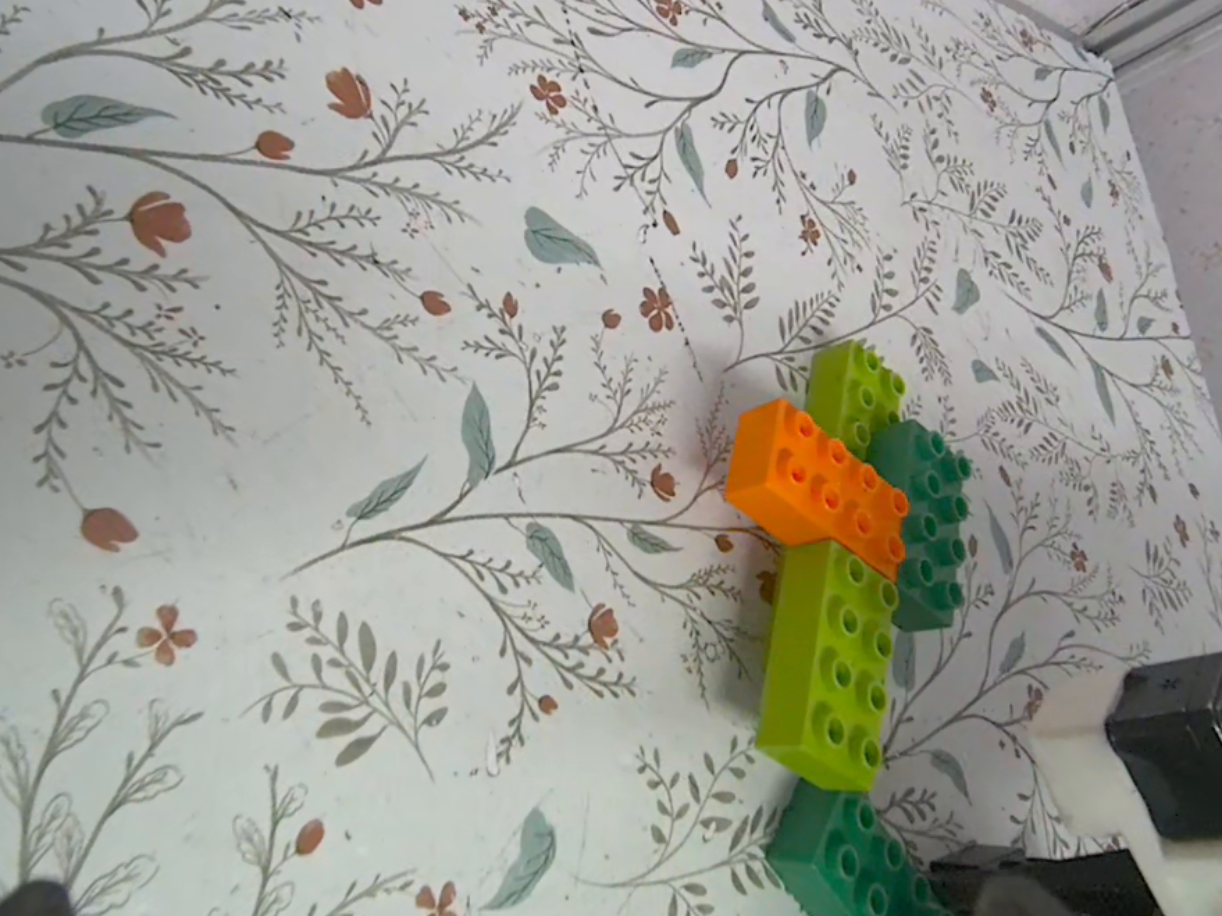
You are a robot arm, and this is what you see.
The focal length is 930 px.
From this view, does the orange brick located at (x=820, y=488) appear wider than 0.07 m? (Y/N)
N
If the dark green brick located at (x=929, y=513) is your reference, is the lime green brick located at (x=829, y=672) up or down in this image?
down
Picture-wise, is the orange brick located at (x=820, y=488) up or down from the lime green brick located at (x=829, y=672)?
up
